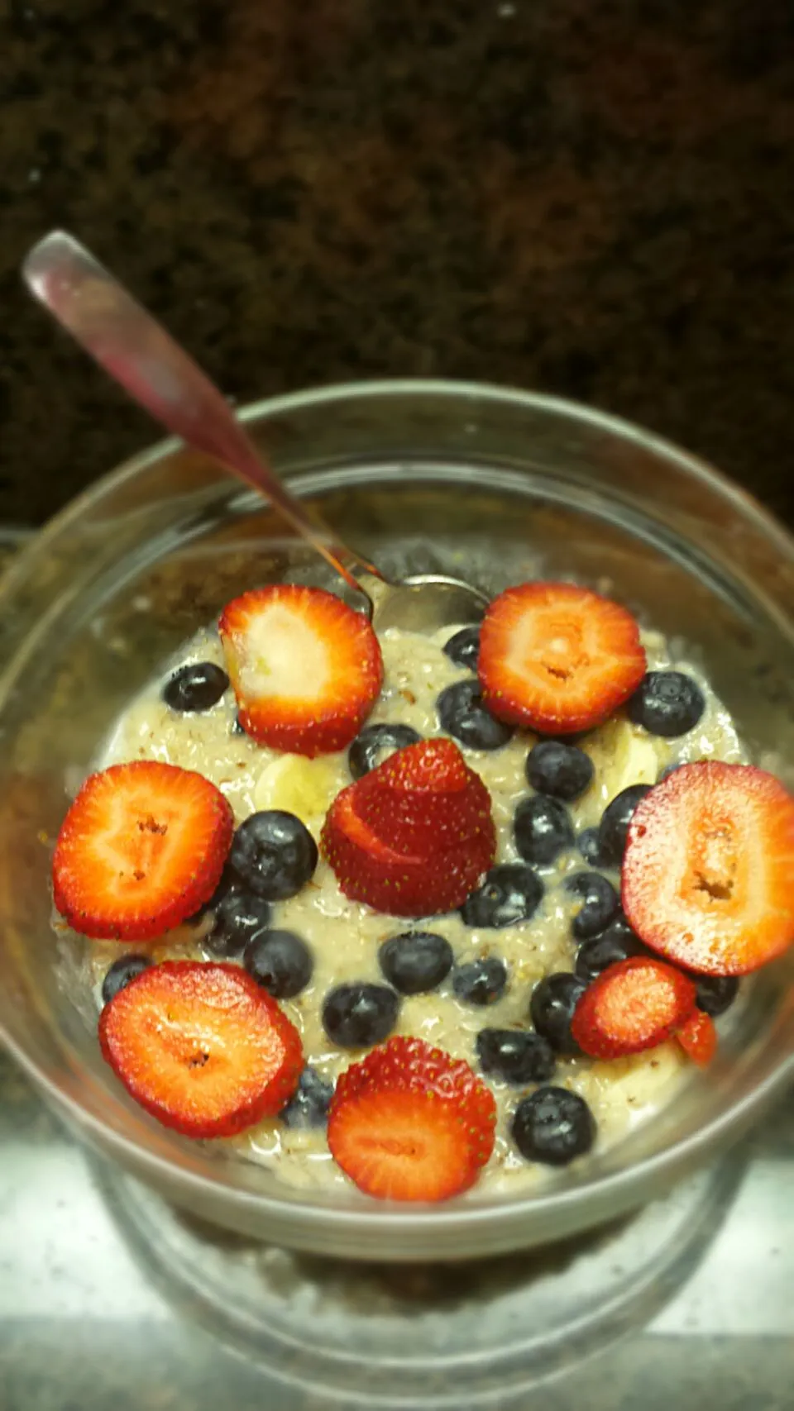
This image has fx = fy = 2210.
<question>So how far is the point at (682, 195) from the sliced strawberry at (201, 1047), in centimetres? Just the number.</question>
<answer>18.5</answer>
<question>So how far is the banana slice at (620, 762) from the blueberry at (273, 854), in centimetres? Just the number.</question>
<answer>7.0</answer>
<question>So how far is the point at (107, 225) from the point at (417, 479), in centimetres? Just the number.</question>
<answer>7.8</answer>
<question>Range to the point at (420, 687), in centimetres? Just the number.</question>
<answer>42.8</answer>
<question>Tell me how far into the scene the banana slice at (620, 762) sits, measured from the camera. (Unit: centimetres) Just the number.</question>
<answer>41.8</answer>
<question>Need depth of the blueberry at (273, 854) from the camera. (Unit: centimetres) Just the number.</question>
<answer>39.8</answer>
